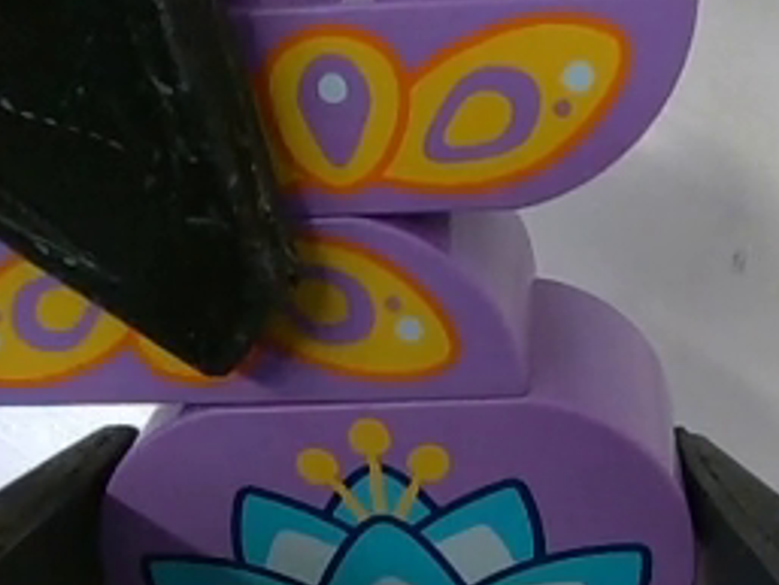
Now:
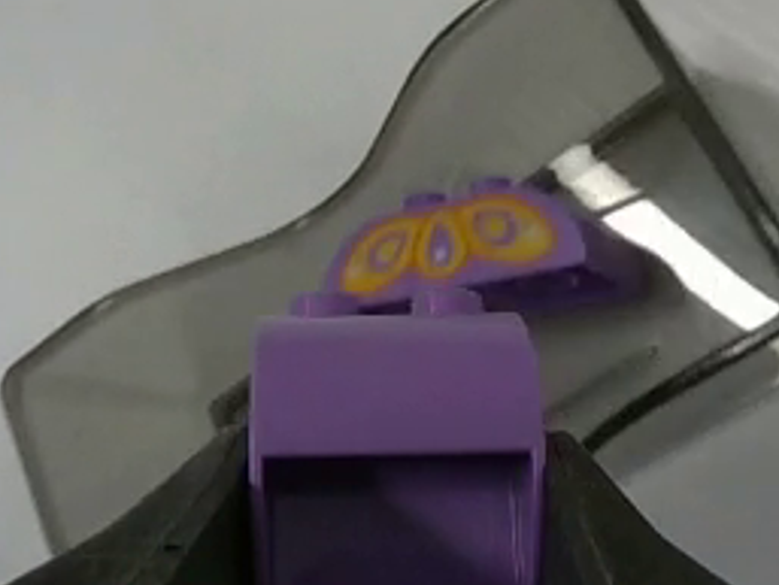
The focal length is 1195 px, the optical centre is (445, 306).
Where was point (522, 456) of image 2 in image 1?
on the gripper
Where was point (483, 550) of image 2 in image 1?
moved
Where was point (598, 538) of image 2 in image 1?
on the gripper
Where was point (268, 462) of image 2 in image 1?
on the gripper
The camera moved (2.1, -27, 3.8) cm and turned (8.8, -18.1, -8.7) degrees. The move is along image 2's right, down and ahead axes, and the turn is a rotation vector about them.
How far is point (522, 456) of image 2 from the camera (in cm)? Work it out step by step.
Match in image 1: it moves with the camera, so can't triangulate
Depth ≈ 13.1 cm
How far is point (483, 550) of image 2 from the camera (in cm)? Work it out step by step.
Match in image 1: it moved, so can't triangulate
Depth ≈ 13.4 cm
